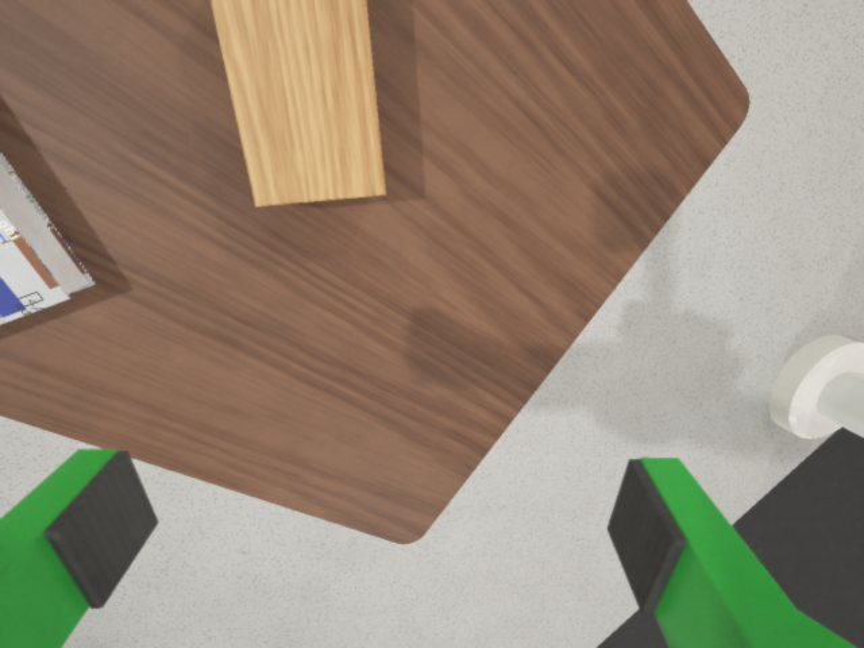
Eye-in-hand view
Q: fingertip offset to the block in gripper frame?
The move that takes the tool tip to the block, in its own frame, is 4 centimeters left, 8 centimeters up and 12 centimeters forward.

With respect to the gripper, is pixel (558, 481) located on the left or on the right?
The lateral correction needed for pixel (558, 481) is to the right.

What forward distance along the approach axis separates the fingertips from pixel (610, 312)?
Along the tool axis, pixel (610, 312) sits beyond the tool tip by 19 centimeters.

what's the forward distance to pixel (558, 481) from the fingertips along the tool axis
Along the gripper's pointing direction, pixel (558, 481) lies ahead of the fingertips by 17 centimeters.

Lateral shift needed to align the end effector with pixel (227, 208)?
In the left-right direction, pixel (227, 208) is displaced from the claw by 9 centimeters left.

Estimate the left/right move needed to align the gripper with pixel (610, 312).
The left/right gap between the gripper fingers and pixel (610, 312) measures 13 centimeters right.

